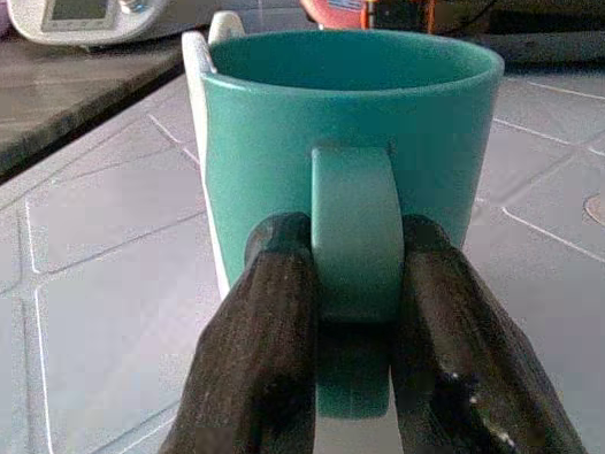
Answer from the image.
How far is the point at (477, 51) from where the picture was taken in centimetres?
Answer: 13.8
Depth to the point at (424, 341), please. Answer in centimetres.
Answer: 6.3
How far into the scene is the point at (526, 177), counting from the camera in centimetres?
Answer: 26.6
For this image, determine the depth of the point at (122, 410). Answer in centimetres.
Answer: 14.5
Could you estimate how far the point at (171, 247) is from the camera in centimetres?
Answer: 22.5
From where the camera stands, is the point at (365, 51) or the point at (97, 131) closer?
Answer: point at (365, 51)
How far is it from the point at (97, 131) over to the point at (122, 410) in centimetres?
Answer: 30.5
